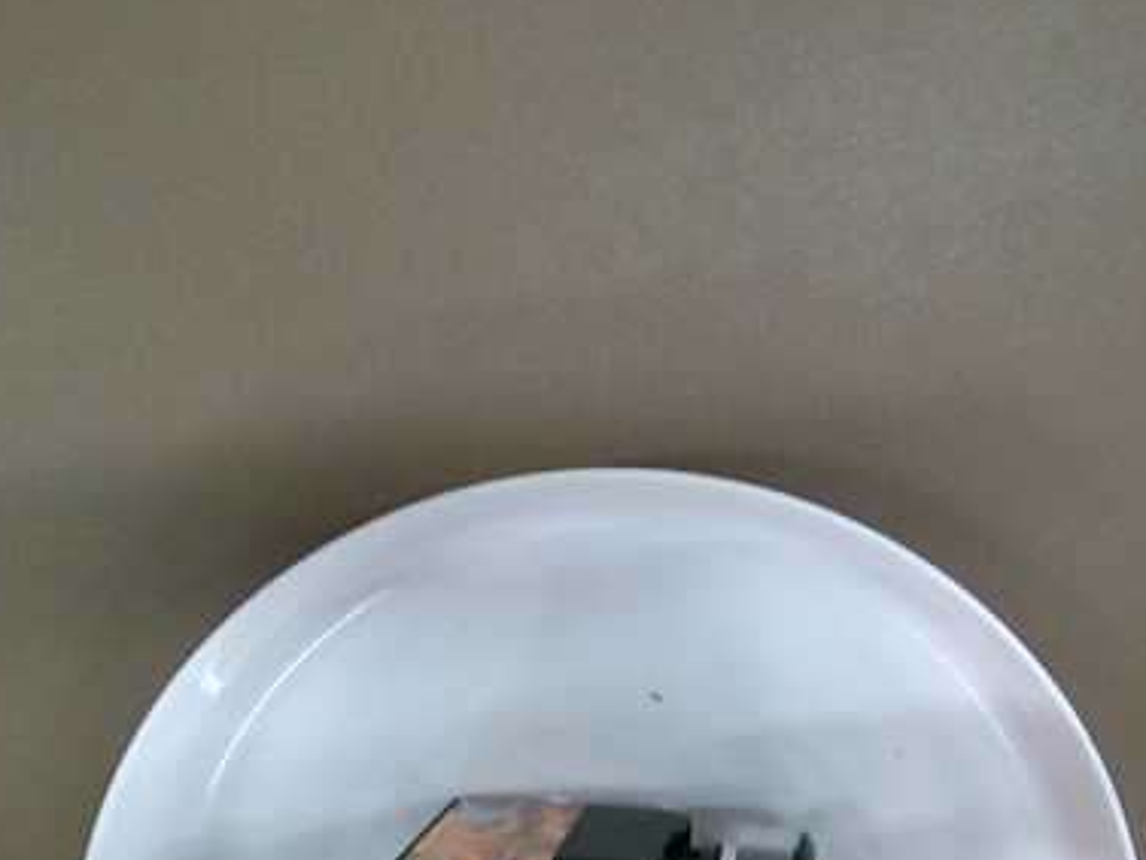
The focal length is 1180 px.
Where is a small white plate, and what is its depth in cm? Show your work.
Position in the image: (706, 645)
Edges: (89, 858), (1132, 858)
Span in the image = 1132 − 89 = 1043 px
Actual span ≈ 17.9 cm
Distance = focal length × actual span ÷ span in the image = 1180 × 17.9 ÷ 1043 = 20.3 cm
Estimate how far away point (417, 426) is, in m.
0.207
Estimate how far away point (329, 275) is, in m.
0.202
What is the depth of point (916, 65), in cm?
20.2
